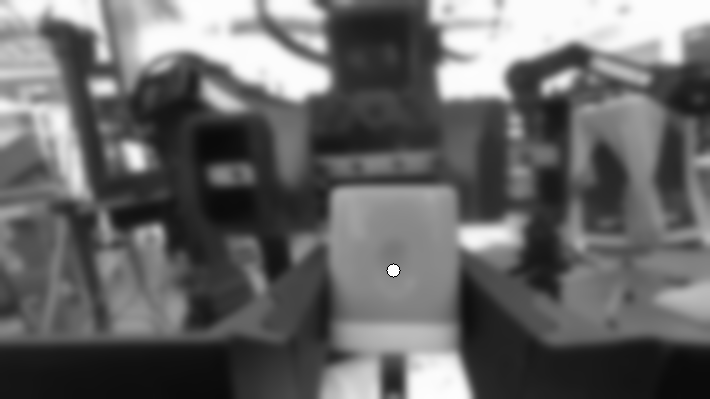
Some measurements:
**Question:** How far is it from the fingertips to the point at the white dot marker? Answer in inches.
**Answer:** 1.0 in.

